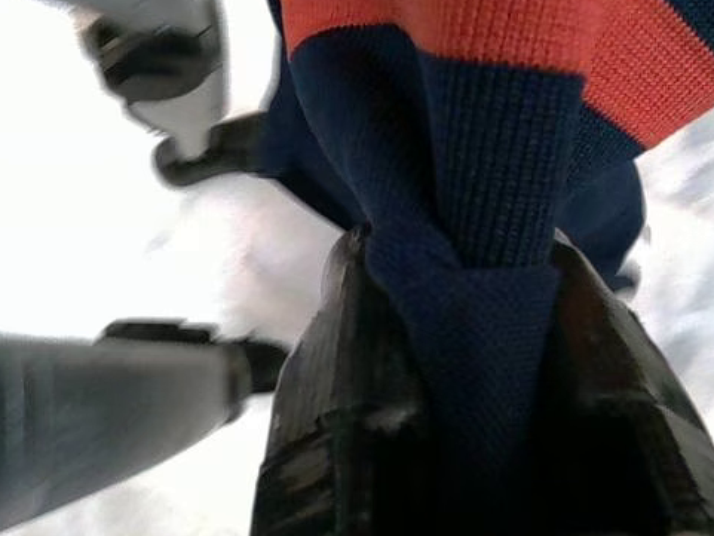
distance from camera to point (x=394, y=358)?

Depth: 2.3 inches.

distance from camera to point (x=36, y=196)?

Depth: 30.1 inches.

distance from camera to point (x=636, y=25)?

Depth: 2.8 inches.

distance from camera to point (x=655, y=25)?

Depth: 2.8 inches.

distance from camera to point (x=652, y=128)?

Depth: 3.1 inches.

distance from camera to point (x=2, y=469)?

Depth: 8.4 inches.

